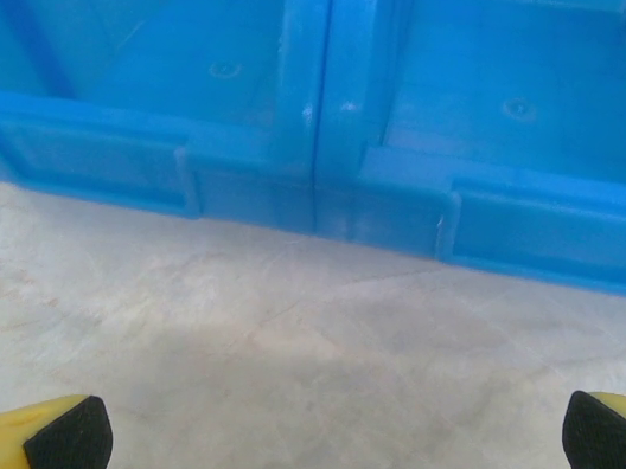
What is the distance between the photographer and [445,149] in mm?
210

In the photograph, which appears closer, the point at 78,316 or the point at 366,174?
the point at 366,174

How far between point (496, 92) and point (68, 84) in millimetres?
211

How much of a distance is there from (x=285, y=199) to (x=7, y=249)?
120 mm

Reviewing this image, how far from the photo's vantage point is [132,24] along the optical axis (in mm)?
272

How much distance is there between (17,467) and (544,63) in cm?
27.6

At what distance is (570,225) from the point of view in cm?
12.7

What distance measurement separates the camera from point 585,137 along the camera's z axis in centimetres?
21.1

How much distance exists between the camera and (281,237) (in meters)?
0.185

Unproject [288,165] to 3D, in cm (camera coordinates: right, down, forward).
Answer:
(-0.7, -1.9, 13.1)

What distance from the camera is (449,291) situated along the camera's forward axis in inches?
6.60

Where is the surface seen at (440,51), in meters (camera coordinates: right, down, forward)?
(0.071, -0.101, 0.256)

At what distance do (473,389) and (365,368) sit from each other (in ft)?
0.115

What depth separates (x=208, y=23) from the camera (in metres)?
0.281

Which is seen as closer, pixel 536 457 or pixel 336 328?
pixel 536 457

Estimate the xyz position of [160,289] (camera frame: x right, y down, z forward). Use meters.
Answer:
(-0.056, 0.020, 0.173)

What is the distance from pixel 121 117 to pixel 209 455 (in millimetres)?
105

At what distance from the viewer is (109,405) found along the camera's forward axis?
0.148 metres

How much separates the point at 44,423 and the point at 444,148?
183 mm

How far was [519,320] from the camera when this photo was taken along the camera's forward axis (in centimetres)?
16.0

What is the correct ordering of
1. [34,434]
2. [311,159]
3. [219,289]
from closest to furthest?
1. [34,434]
2. [311,159]
3. [219,289]

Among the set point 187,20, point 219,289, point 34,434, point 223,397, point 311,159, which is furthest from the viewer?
point 187,20

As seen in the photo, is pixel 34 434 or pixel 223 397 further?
pixel 223 397
